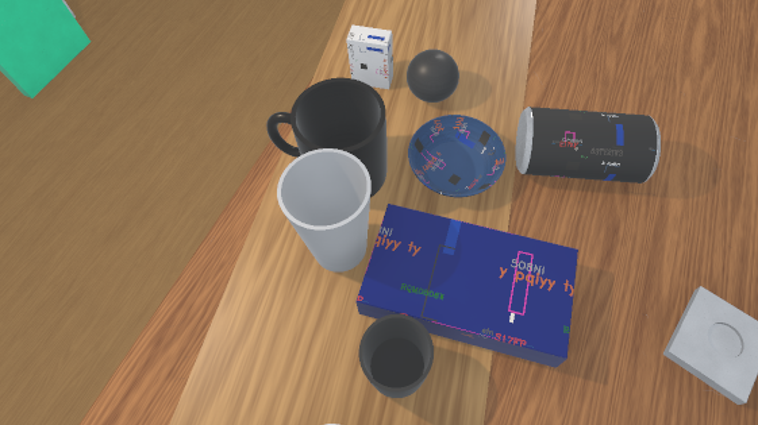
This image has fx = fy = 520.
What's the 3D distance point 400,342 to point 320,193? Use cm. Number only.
14.1
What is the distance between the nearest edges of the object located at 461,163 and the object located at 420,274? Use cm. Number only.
2.8
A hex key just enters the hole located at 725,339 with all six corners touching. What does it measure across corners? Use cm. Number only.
2.9
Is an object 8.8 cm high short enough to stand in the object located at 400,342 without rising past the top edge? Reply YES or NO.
NO
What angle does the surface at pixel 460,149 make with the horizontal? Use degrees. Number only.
2
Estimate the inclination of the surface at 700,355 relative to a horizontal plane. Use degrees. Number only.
0
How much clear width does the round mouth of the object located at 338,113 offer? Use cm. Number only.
7.3
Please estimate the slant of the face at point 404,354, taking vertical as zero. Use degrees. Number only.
90
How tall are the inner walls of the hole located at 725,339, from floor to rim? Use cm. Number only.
0.4
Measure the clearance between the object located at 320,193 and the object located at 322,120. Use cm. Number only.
0.9
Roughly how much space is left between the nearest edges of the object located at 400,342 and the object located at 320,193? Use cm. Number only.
6.1
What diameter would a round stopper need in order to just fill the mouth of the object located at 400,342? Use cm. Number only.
5.0
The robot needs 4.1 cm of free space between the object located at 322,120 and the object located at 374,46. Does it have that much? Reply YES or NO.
YES
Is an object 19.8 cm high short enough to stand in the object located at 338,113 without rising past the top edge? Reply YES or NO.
NO
